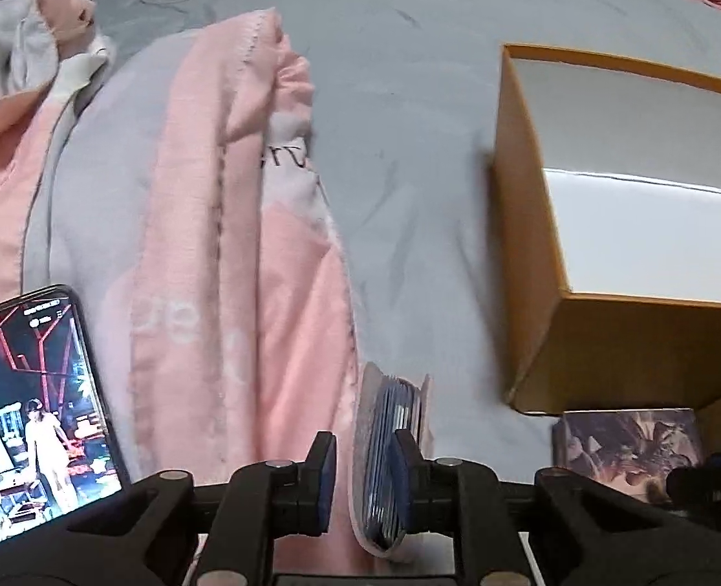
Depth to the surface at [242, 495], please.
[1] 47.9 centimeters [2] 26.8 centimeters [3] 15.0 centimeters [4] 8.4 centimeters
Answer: 4
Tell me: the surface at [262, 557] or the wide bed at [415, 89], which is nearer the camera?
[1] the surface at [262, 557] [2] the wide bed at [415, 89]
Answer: 1
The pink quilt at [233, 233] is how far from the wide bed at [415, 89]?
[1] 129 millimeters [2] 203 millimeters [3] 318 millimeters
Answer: 3
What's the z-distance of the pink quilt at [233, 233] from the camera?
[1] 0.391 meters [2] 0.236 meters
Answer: 2
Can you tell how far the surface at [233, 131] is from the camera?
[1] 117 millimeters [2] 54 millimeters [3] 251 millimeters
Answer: 3
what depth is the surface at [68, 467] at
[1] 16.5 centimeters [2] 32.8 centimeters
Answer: 1
